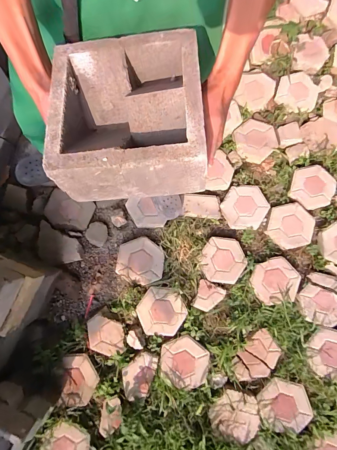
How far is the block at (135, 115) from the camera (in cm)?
37.9
